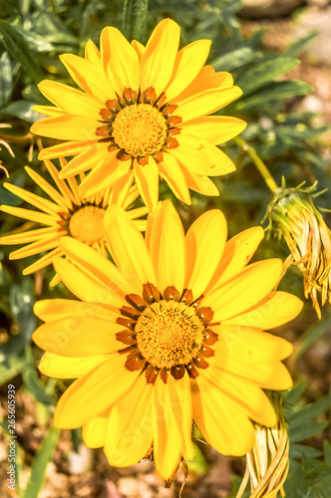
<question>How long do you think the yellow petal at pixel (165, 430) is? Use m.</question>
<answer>Roughly 0.027 m.</answer>
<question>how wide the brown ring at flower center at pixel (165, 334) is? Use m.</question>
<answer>I'd say 0.029 m.</answer>
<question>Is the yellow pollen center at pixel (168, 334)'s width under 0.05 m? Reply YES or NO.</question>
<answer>YES</answer>
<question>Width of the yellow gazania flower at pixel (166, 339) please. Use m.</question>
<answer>I'd estimate 0.072 m.</answer>
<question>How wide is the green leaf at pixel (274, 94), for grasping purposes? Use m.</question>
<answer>I'd say 0.006 m.</answer>
